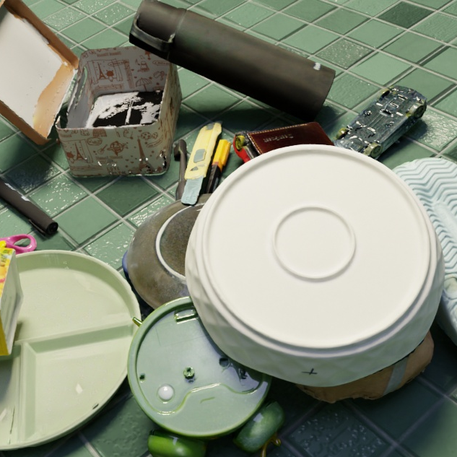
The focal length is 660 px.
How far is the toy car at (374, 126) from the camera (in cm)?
76.3
